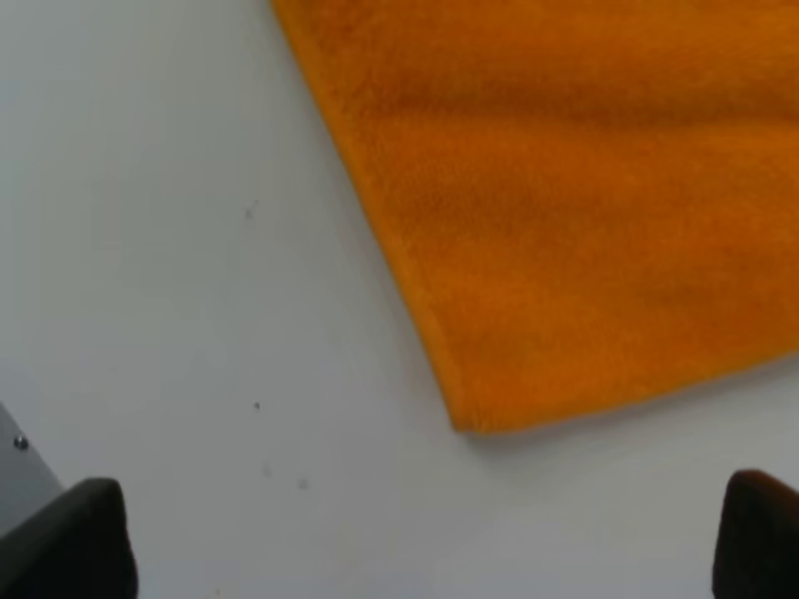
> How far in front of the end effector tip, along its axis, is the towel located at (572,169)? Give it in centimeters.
~9.0 centimeters
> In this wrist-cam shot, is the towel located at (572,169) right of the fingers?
yes
